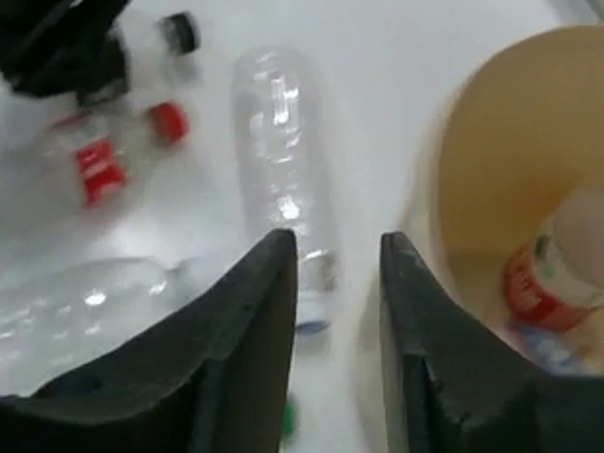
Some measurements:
Camera distance of point (335, 426)? [centimetres] 50.8 cm.
Camera distance of point (231, 308)? [centimetres] 10.5 cm.
Camera distance of point (153, 361)? [centimetres] 8.8 cm.
Camera distance of point (90, 53)? [centimetres] 47.9 cm.
